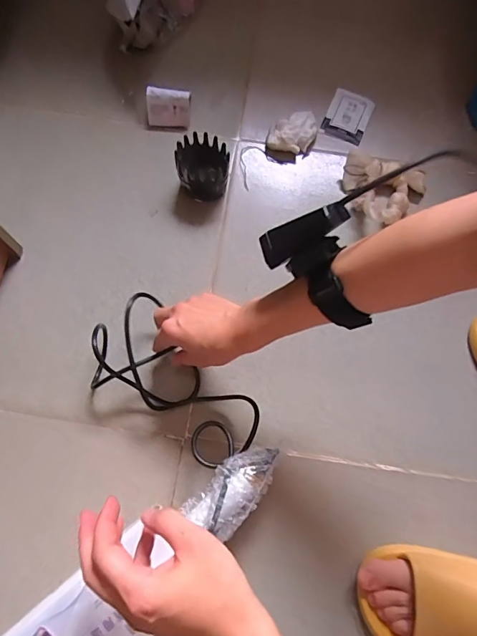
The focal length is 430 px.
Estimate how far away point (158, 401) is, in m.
0.445
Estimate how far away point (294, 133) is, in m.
0.575
